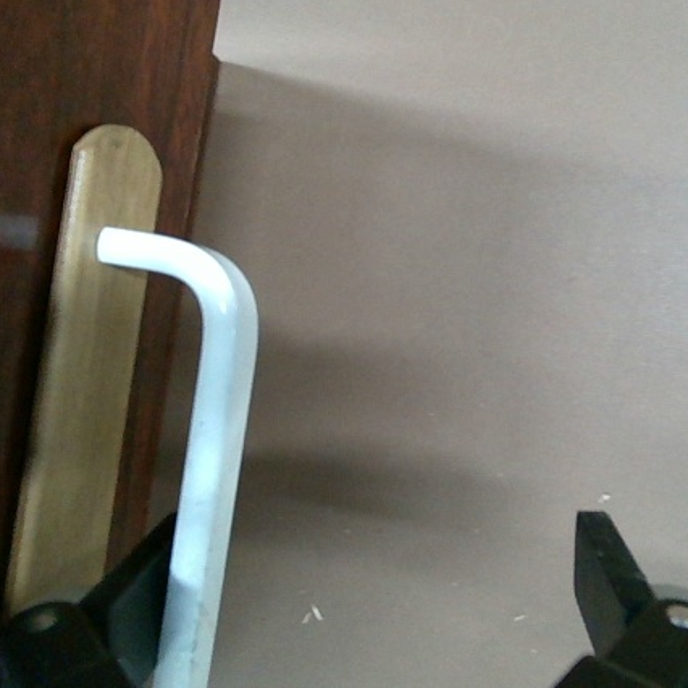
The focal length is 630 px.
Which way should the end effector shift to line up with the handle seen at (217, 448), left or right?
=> left
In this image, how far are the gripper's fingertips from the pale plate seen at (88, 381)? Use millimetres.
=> 84
